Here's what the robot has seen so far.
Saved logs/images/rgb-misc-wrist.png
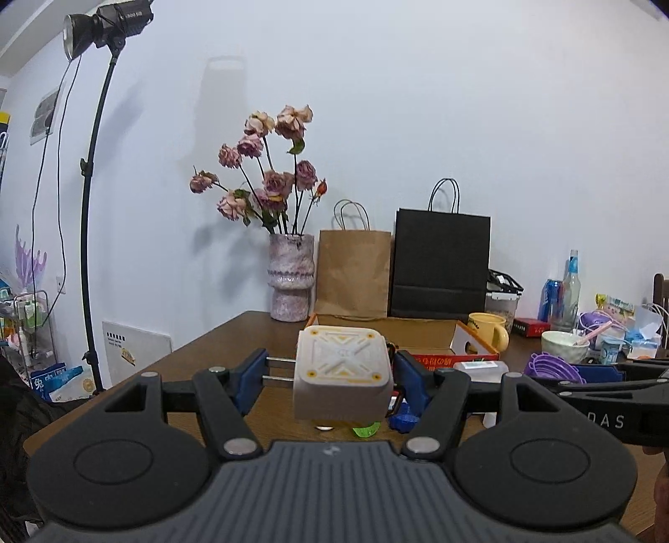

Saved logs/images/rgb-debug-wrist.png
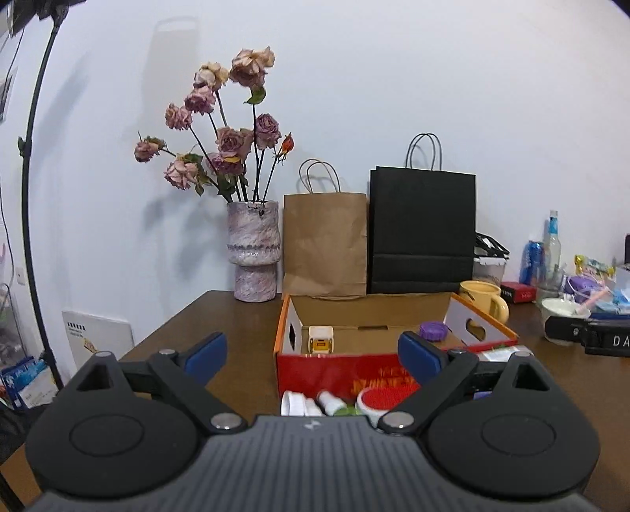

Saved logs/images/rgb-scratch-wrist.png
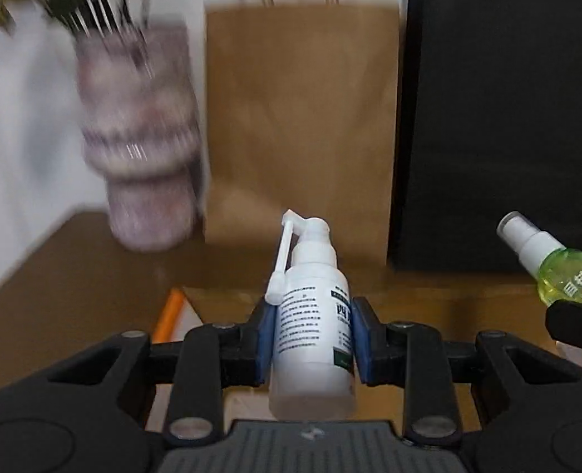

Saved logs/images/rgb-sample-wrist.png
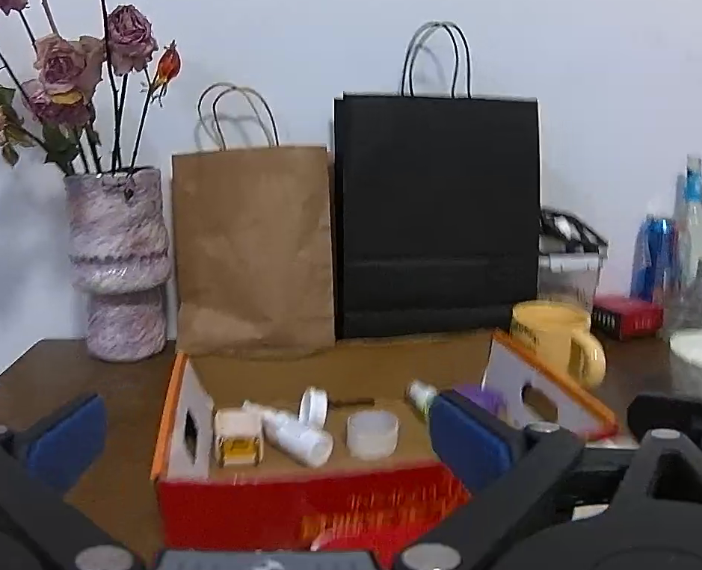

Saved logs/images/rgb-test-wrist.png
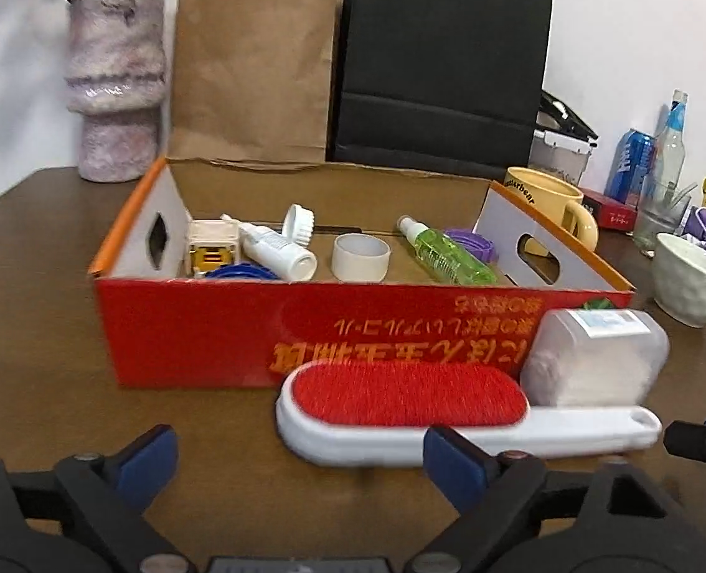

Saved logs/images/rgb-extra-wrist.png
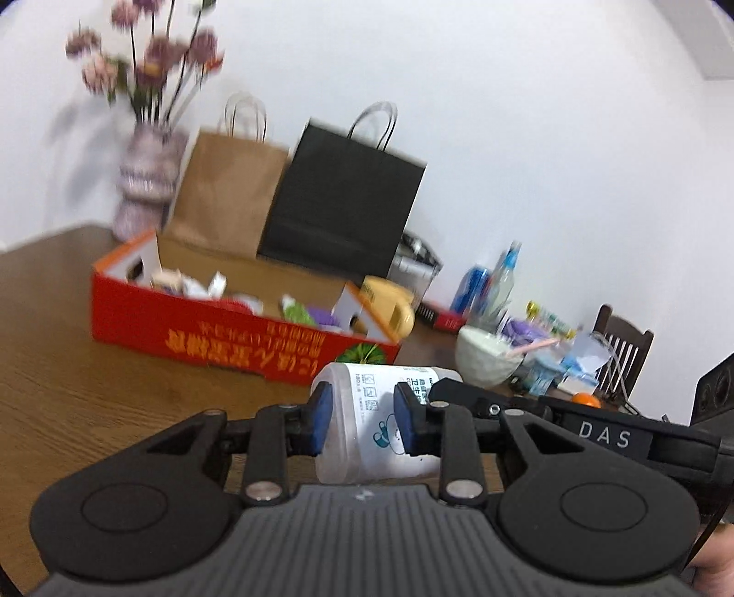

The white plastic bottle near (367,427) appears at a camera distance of 0.14 m.
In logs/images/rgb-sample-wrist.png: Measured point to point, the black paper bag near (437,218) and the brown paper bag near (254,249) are 0.23 m apart.
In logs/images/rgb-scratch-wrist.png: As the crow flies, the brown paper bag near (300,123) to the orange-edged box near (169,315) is 0.23 m.
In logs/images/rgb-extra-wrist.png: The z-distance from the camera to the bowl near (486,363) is 0.49 m.
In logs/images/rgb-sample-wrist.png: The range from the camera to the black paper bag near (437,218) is 0.66 m.
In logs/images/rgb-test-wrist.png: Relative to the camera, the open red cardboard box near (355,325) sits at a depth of 0.23 m.
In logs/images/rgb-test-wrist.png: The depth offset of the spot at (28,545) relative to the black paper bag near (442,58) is -0.45 m.
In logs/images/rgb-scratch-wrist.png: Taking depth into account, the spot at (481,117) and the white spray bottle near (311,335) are 0.30 m apart.
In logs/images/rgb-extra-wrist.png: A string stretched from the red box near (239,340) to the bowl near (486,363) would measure 0.36 m.
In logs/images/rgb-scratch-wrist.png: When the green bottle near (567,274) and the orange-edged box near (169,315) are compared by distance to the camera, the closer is the green bottle.
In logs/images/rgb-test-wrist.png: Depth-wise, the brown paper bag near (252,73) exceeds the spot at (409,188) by 0.07 m.
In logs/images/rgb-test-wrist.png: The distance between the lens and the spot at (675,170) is 0.66 m.
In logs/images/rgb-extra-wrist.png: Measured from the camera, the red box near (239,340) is 0.31 m away.
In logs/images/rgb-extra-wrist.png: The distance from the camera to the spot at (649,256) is 1.02 m.
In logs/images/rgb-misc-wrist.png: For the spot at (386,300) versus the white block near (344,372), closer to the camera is the white block near (344,372).
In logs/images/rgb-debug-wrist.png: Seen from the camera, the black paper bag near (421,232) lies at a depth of 0.63 m.
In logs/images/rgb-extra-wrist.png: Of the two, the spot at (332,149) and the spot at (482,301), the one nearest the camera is the spot at (332,149).
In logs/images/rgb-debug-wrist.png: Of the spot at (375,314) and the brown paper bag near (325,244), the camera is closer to the spot at (375,314).
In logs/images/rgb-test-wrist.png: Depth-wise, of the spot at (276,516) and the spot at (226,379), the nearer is the spot at (276,516).
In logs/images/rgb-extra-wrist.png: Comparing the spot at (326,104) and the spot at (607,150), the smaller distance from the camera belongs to the spot at (326,104).
